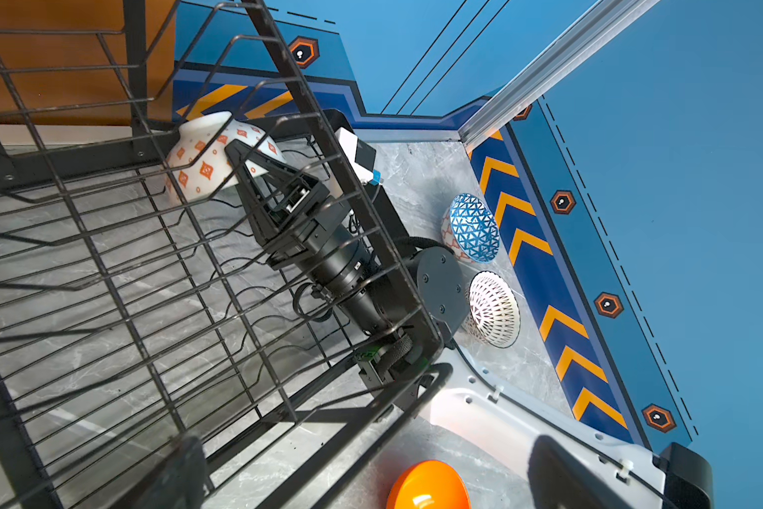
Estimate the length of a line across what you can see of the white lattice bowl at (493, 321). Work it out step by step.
Real size ≈ 10.5 cm
Edge pixels: (489, 343), (499, 276)
Size in the image = √((499 - 489)² + (343 - 276)²) = 68 px
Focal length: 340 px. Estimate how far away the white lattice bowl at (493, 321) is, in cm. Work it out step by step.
Distance = focal length · real size / size in the image = 340 · 10.5 / 68 = 52.5 cm
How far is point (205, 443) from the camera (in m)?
0.328
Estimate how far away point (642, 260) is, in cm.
56.8
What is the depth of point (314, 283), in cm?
30.4
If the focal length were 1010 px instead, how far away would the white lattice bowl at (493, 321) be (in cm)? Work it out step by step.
Distance = focal length · real size / size in the image = 1010 · 10.5 / 68 = 156.0 cm
